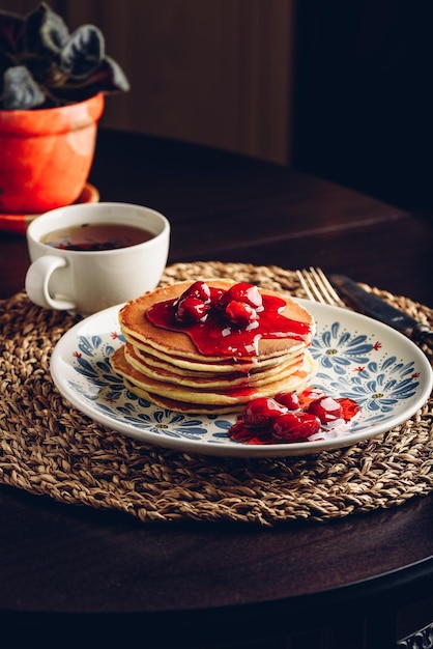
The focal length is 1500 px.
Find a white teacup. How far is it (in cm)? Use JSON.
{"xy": [95, 265], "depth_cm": 105.9}
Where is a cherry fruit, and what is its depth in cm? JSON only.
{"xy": [295, 426], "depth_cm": 86.0}
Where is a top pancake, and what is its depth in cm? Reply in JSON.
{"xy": [183, 341], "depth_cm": 90.9}
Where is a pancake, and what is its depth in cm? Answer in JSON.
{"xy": [212, 347], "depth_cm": 90.0}
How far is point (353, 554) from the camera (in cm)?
80.2
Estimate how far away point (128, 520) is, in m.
0.831
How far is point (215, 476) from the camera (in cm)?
86.0
